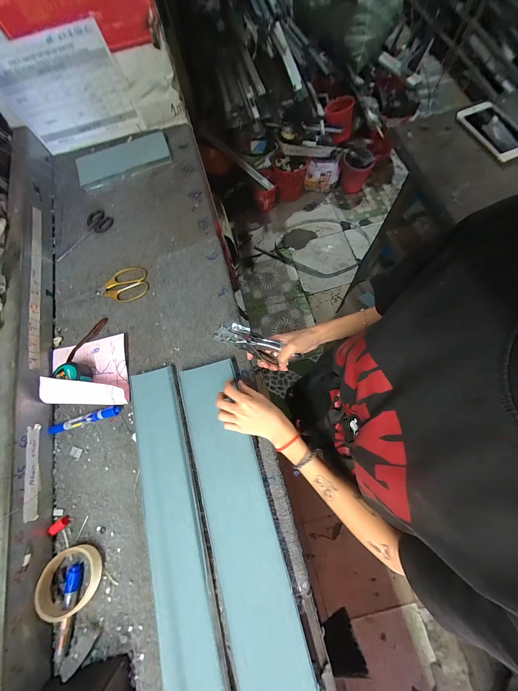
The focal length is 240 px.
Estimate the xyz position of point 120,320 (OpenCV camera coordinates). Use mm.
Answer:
(-316, -58, 538)

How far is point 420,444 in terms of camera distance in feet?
0.661

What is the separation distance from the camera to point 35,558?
383 mm

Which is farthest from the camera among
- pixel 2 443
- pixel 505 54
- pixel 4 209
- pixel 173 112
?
pixel 505 54

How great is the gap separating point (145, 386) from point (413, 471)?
446mm

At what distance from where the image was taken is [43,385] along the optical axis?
449mm

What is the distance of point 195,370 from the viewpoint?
46.9cm

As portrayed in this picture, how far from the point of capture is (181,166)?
66.8 cm

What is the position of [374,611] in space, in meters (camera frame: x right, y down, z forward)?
(0.511, 1.174, 1.038)

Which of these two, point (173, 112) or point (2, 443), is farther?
point (173, 112)

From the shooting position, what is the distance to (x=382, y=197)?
1.586 meters

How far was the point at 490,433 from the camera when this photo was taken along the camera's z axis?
0.163 metres

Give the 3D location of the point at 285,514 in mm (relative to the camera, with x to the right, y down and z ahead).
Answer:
(46, 293, 408)

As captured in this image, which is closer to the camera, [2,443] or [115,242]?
[2,443]

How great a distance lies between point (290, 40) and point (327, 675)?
2222 mm

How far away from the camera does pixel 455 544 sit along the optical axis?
0.568 feet

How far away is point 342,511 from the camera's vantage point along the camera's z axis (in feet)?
1.124

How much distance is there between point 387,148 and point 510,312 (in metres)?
1.956

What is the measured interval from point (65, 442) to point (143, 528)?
22.6cm

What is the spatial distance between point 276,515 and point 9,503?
42.3 centimetres

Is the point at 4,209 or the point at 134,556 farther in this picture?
the point at 4,209

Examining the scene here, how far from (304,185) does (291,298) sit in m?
0.797

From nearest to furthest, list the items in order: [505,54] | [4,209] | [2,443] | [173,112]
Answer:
1. [2,443]
2. [4,209]
3. [173,112]
4. [505,54]
